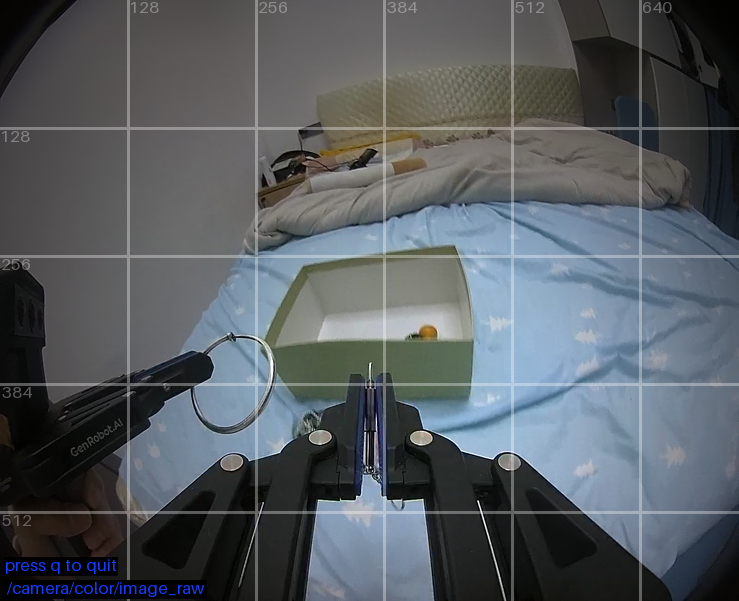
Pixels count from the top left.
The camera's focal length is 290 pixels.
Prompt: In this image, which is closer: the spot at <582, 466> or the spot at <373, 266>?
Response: the spot at <582, 466>

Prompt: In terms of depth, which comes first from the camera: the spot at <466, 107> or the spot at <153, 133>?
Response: the spot at <153, 133>

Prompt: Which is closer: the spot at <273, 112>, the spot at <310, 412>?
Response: the spot at <310, 412>

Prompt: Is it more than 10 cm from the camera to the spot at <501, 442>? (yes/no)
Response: yes

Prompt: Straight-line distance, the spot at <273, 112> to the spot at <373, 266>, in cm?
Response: 182.4 cm

